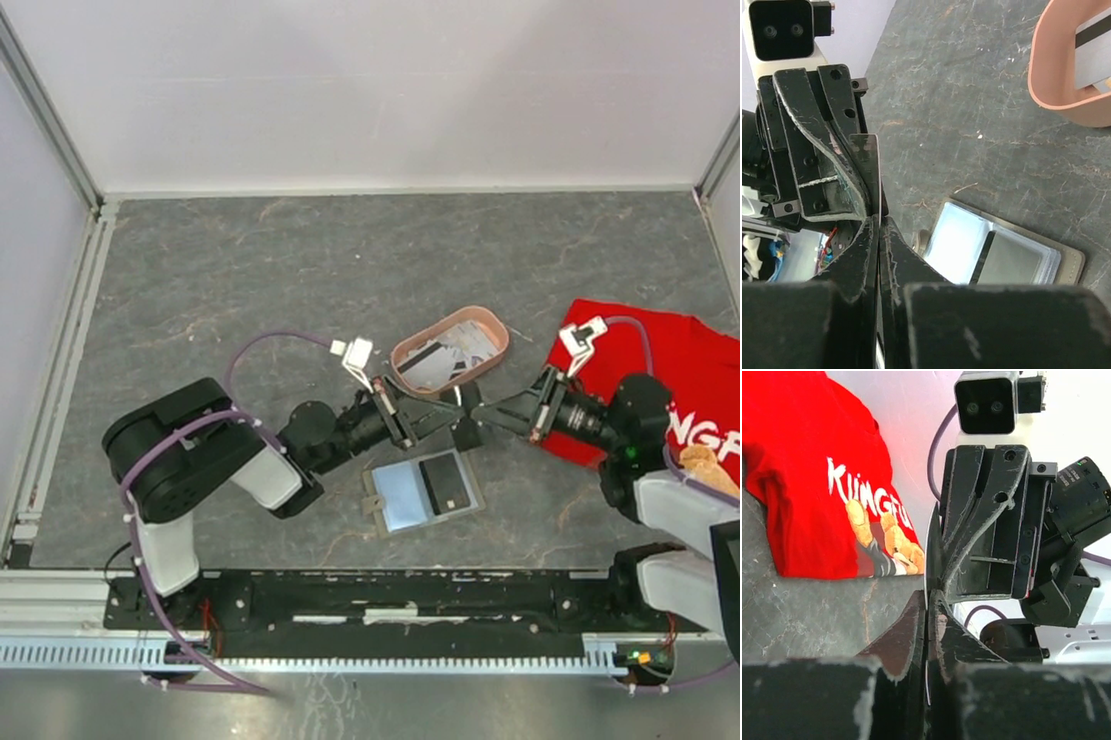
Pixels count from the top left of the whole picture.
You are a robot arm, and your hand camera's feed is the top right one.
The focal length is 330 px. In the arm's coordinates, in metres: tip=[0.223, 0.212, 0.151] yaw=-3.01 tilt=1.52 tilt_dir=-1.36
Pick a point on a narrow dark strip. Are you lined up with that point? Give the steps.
Narrow dark strip: at (868, 173)
Spot straight below the gripper: (1066, 275)
Error right in the picture ≈ -0.006 m
Error up in the picture ≈ 0.030 m
Picture right, in the arm's axes = (cos(yaw), sin(yaw)) = (cos(-3.01), sin(-3.01)) = (-0.991, -0.131)
Picture up, in the arm's axes = (-sin(yaw), cos(yaw)) = (0.131, -0.991)
Move = error right × picture right + error up × picture up = -0.006 × (-0.991, -0.131) + 0.030 × (0.131, -0.991) = (0.010, -0.029) m
New position = tip + move = (0.223, 0.212) + (0.010, -0.029) = (0.233, 0.183) m
Length of the move = √(0.010² + (-0.029)²) = 0.031 m
Lined up (within 0.02 m)? 0.031 ≥ 0.02, so no
